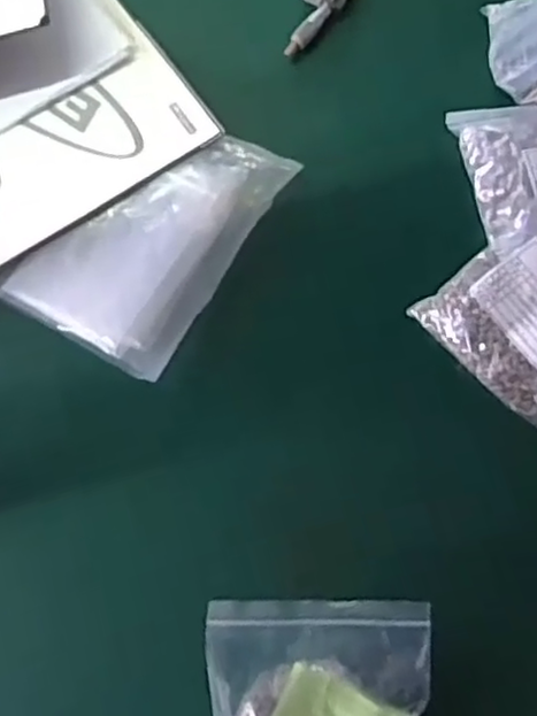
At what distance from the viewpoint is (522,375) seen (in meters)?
0.623

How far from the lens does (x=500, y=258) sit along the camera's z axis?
0.627 meters

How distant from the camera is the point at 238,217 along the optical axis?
710 millimetres

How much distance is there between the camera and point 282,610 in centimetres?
54.1

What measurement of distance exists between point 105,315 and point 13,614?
0.305 meters

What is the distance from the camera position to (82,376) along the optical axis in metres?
0.798

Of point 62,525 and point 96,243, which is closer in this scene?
point 96,243

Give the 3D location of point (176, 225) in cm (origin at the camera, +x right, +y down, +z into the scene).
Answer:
(-8.4, -12.2, 68.8)

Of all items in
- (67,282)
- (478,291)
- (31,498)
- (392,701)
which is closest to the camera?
(392,701)

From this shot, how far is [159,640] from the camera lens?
80.5 centimetres

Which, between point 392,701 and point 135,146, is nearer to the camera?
point 392,701

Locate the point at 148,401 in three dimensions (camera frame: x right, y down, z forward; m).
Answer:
(-0.126, 0.043, 0.824)

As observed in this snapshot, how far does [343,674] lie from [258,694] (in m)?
0.071

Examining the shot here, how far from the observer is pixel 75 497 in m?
0.800

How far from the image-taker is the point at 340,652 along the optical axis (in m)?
0.538

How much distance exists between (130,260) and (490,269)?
1.037 ft

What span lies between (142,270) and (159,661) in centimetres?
39.3

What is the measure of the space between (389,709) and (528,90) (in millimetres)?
541

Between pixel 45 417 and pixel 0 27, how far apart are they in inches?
15.20

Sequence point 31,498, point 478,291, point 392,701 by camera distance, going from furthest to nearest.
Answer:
point 31,498 → point 478,291 → point 392,701

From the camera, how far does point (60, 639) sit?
0.776 metres

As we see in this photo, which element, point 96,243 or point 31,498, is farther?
point 31,498

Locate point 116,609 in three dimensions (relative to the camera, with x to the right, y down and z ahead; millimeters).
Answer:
(-149, 244, 800)
